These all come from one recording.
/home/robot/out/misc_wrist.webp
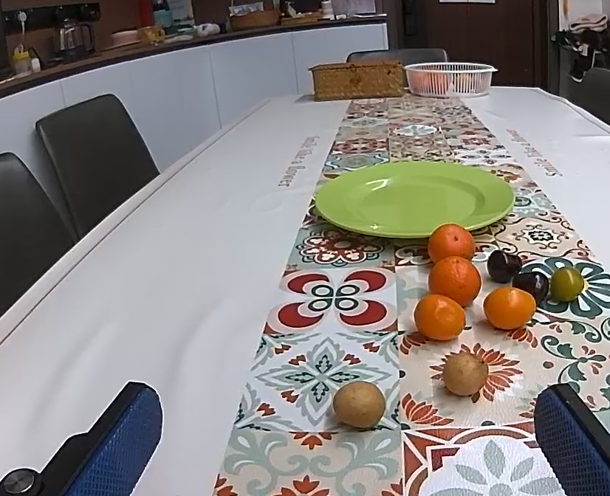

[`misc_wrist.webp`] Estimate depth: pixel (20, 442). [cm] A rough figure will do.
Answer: The depth is 25 cm.
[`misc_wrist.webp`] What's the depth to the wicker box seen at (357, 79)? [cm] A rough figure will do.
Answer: Approximately 118 cm.
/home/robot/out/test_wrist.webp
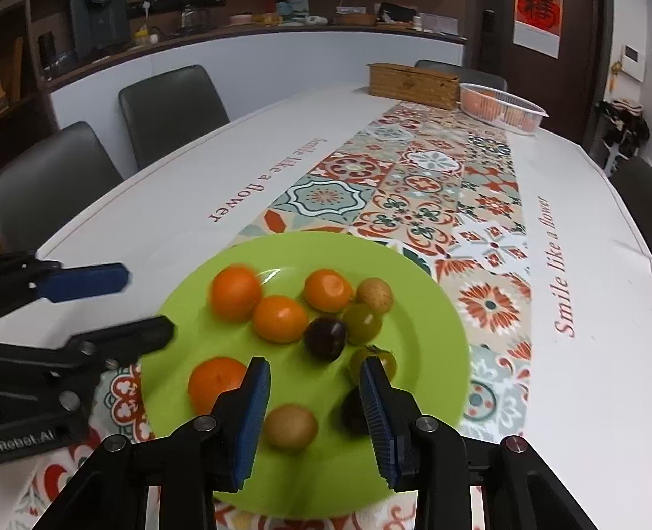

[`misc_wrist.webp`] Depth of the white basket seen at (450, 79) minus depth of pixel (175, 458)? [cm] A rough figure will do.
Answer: by 85 cm
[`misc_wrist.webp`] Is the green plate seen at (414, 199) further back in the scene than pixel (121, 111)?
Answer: nope
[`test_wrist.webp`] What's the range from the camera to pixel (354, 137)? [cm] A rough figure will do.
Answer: Maybe 51 cm.
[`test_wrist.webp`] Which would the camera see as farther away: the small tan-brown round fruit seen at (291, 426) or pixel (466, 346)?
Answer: It would be pixel (466, 346).
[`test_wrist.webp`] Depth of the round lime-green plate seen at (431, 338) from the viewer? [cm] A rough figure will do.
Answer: It's about 19 cm away.
